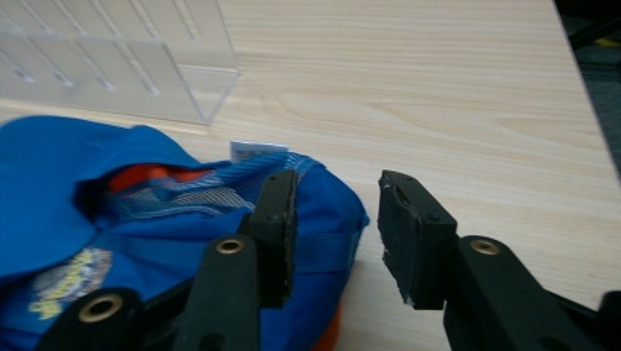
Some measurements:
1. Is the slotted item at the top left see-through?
Yes, it is made of a clear material.
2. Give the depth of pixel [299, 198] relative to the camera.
Roughly 0.122 metres from the viewpoint.
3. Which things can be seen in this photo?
A blue fabric bag, a clear plastic rack with slots, a light wooden table and the black jaws of a gripper are in view.
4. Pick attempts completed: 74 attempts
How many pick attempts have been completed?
74 attempts have been completed.
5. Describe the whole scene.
A black two-jawed gripper reaches over a light wood-grain tabletop, with a blue fabric item that has orange and mesh parts at the lower left. Behind it stands a transparent slotted rack, and the table's edge is visible on the right.
